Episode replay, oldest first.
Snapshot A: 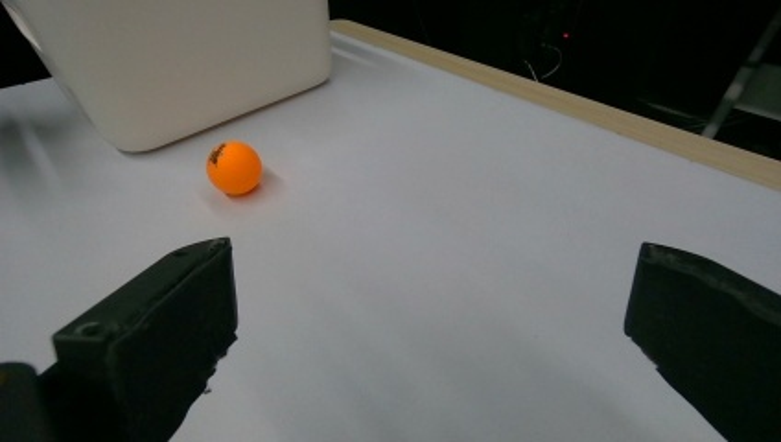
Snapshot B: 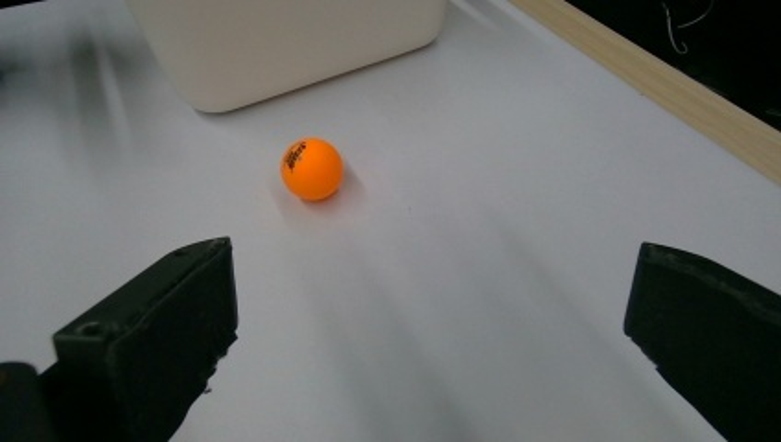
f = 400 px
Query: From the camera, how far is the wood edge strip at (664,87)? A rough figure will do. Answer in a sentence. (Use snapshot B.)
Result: The distance from the camera to the wood edge strip at (664,87) comes out to 36 centimetres.
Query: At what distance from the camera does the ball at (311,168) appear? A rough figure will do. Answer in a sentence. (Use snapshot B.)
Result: Measured from the camera, the ball at (311,168) is 25 centimetres away.
